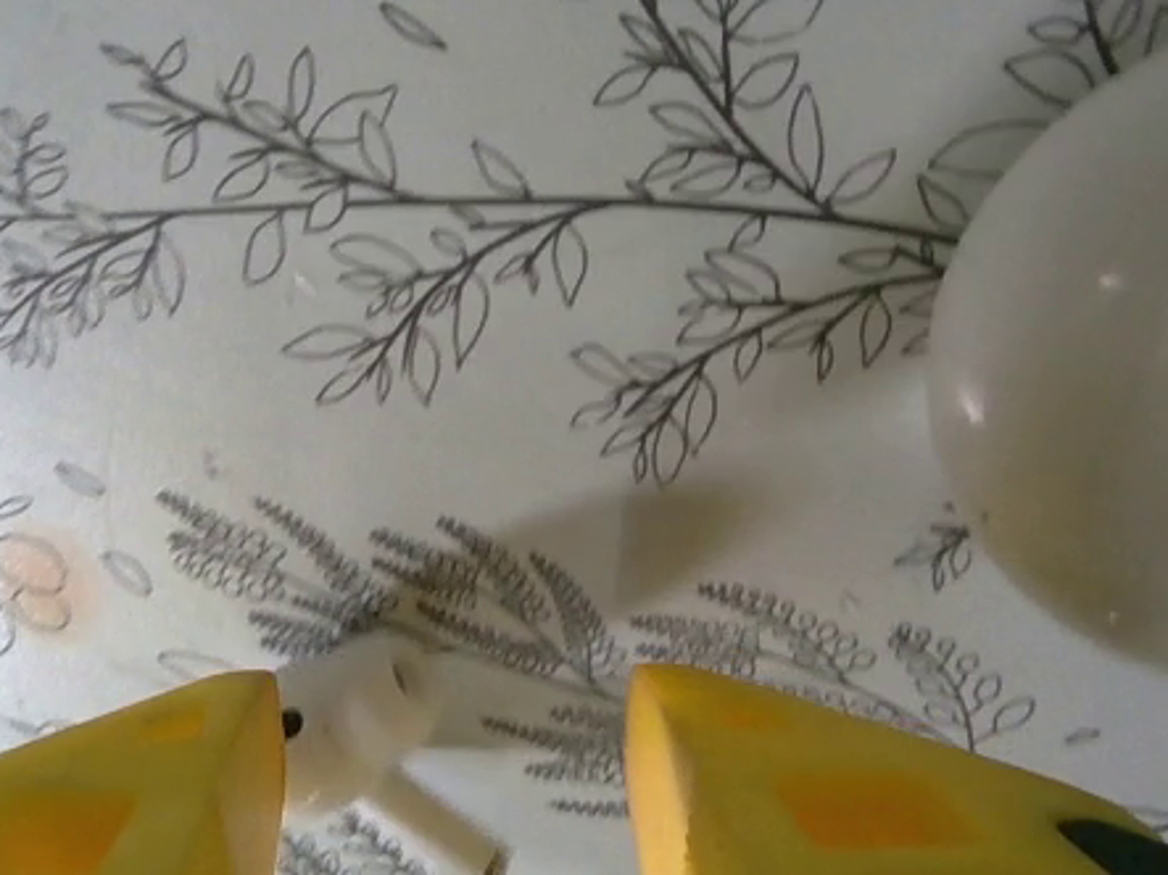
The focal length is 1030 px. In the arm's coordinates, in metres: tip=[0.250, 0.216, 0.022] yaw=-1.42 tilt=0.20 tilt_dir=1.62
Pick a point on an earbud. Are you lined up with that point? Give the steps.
Earbud: pixel (362, 707)
Spot straight below the gripper: (478, 624)
Error right in the picture ≈ -0.009 m
Error up in the picture ≈ -0.003 m
Picture right, in the arm's axes = (cos(yaw), sin(yaw)) = (cos(-1.42), sin(-1.42)) = (0.150, -0.989)
Picture up, in the arm's axes = (-sin(yaw), cos(yaw)) = (0.989, 0.150)
Move = error right × picture right + error up × picture up = -0.009 × (0.150, -0.989) + (-0.003) × (0.989, 0.150) = (-0.004, 0.008) m
New position = tip + move = (0.250, 0.216) + (-0.004, 0.008) = (0.246, 0.224) m
Length of the move = √((-0.004)² + 0.008²) = 0.009 m
Lined up (within 0.02 m)? 0.009 < 0.02, so yes
